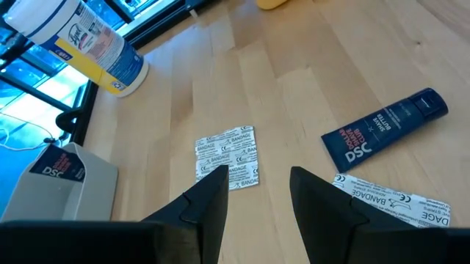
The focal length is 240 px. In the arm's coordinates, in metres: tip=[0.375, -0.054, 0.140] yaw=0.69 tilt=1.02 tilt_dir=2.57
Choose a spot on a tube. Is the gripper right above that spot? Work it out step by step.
Tube: at (360, 139)
Where the gripper would land: (320, 235)
Offset right in the picture ≈ 0.056 m
Offset up in the picture ≈ 0.078 m
Picture right, in the arm's axes = (cos(yaw), sin(yaw)) = (cos(0.69), sin(0.69)) = (0.771, 0.637)
Picture up, in the arm's axes = (-sin(yaw), cos(yaw)) = (-0.637, 0.771)
Move = offset right * picture right + offset up * picture up = 0.056 * (0.771, 0.637) + 0.078 * (-0.637, 0.771) = (-0.007, 0.096) m
Goal = tip + move = (0.375, -0.054) + (-0.007, 0.096) = (0.368, 0.042) m
Length of the move = sqrt((-0.007)^2 + 0.096^2) = 0.096 m
Lined up (within 0.02 m)? 0.096 >= 0.02, so no
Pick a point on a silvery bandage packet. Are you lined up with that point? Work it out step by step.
Silvery bandage packet: at (228, 149)
Where the gripper would land: (320, 235)
Offset right in the picture ≈ -0.096 m
Offset up in the picture ≈ 0.116 m
Picture right, in the arm's axes = (cos(yaw), sin(yaw)) = (cos(0.69), sin(0.69)) = (0.771, 0.637)
Picture up, in the arm's axes = (-sin(yaw), cos(yaw)) = (-0.637, 0.771)
Move = offset right * picture right + offset up * picture up = -0.096 * (0.771, 0.637) + 0.116 * (-0.637, 0.771) = (-0.148, 0.028) m
Goal = tip + move = (0.375, -0.054) + (-0.148, 0.028) = (0.227, -0.026) m
Length of the move = sqrt((-0.148)^2 + 0.028^2) = 0.151 m
Lined up (within 0.02 m)? 0.151 >= 0.02, so no
